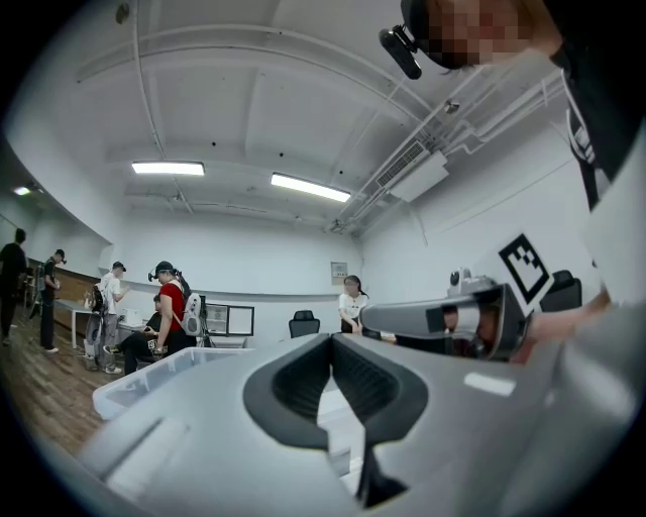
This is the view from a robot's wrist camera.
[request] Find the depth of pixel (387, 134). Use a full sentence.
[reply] The camera sees pixel (387, 134) at a depth of 70.7 in.
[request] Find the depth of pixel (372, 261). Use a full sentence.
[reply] The camera sees pixel (372, 261) at a depth of 136.8 in.
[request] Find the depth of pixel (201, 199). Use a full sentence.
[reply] The camera sees pixel (201, 199) at a depth of 90.2 in.
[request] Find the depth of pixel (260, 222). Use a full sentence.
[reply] The camera sees pixel (260, 222) at a depth of 121.5 in.
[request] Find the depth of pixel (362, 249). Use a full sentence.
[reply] The camera sees pixel (362, 249) at a depth of 151.1 in.
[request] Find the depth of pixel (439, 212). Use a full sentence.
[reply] The camera sees pixel (439, 212) at a depth of 82.0 in.
